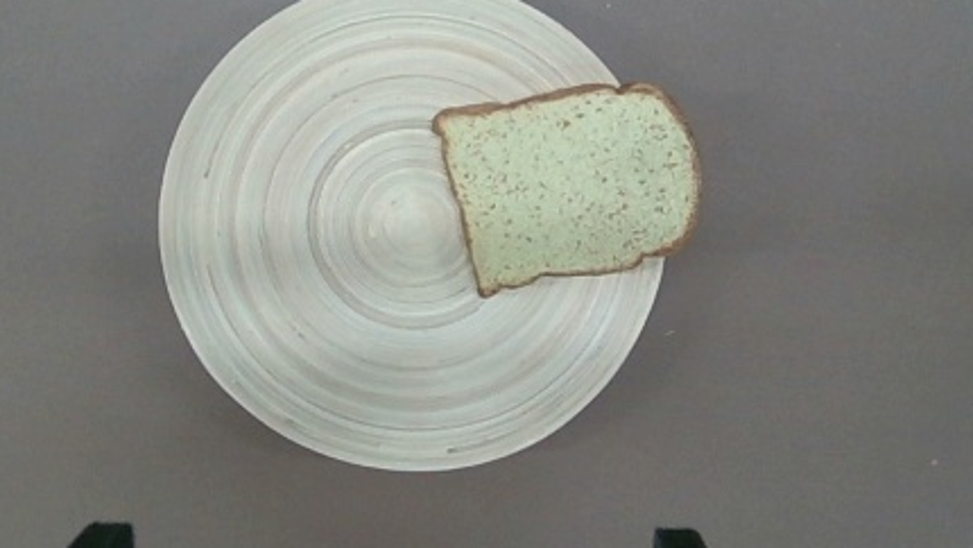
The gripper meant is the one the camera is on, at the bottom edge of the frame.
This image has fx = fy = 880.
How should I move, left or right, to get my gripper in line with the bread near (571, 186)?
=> Right.
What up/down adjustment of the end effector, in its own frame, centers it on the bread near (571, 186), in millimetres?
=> Up by 47 mm.
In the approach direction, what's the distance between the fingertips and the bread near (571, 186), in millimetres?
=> 347 mm.
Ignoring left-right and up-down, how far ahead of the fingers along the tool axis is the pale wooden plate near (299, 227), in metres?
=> 0.380 m.
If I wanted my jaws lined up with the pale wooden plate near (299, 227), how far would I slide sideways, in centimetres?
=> Left by 8.5 cm.
